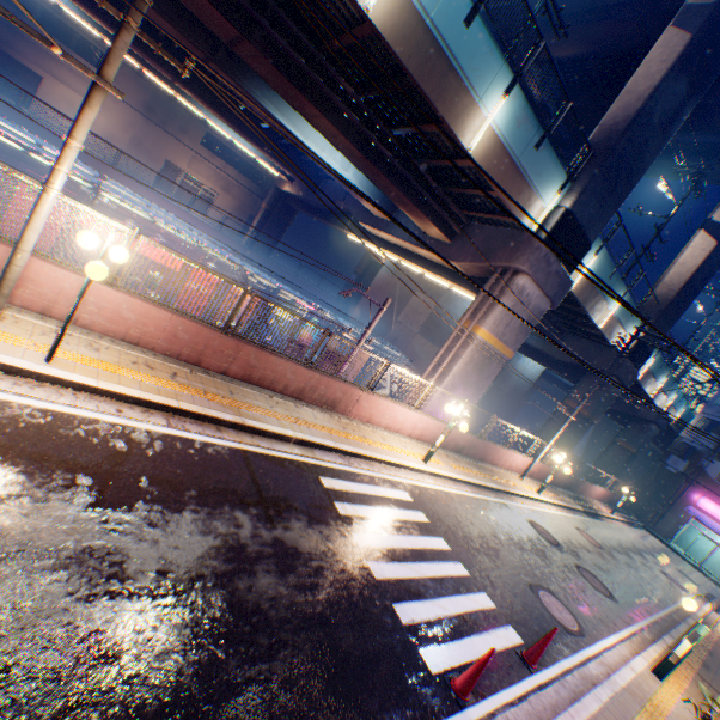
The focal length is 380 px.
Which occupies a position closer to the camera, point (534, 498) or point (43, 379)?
point (43, 379)

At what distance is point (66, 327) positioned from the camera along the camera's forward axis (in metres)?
6.02

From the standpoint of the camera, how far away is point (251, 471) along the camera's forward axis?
7.19m

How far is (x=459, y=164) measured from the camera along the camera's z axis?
540 inches

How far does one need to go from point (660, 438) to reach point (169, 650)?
6531 centimetres

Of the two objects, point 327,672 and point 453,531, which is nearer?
point 327,672

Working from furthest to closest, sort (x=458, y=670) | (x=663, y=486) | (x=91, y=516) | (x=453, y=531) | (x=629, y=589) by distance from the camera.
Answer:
(x=663, y=486), (x=629, y=589), (x=453, y=531), (x=458, y=670), (x=91, y=516)

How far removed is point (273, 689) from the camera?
13.3 feet

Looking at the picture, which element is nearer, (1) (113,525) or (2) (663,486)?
(1) (113,525)

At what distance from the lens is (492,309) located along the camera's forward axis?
1625cm

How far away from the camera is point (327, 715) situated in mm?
4147

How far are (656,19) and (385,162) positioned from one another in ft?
62.8

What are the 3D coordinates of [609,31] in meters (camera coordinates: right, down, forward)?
(14.85, -19.57, 22.67)

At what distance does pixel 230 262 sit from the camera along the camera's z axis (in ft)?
67.2

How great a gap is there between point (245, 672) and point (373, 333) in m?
29.3

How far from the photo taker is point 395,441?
43.2ft

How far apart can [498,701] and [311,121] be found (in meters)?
17.1

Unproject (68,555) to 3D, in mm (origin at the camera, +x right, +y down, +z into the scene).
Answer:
(-3051, 2046, 4021)

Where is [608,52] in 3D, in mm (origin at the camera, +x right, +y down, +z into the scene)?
(15566, -19336, 23891)

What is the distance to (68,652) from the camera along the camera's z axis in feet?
10.9

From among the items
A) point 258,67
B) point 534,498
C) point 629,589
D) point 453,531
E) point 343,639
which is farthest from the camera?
point 534,498

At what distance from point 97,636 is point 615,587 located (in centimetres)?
1686

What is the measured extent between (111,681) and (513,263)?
16.4 m
